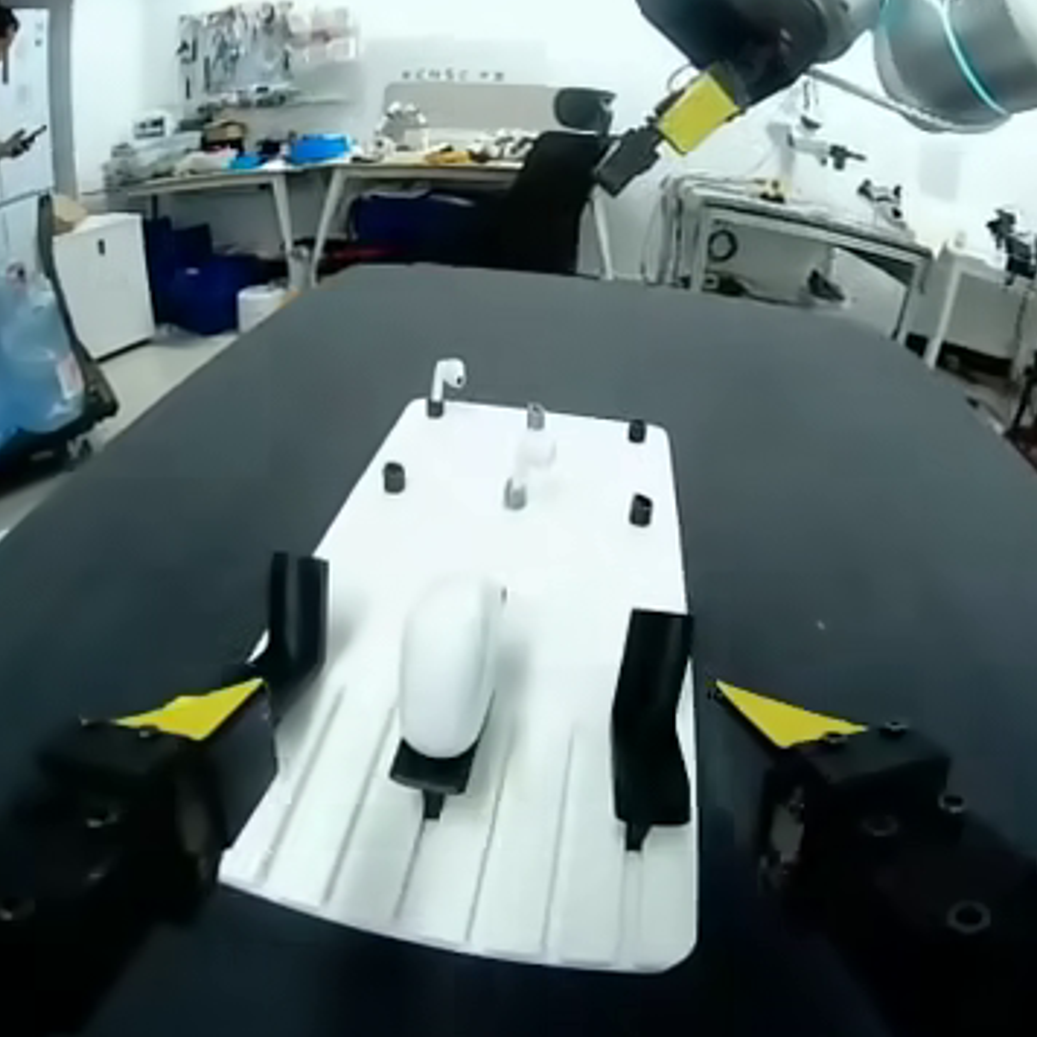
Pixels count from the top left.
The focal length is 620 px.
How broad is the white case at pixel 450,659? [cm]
2.6cm
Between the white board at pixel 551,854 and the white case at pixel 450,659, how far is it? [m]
0.067m
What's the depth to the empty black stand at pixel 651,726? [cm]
16.7cm
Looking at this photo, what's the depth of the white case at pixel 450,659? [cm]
15.8cm
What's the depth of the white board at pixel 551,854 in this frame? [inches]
6.0in
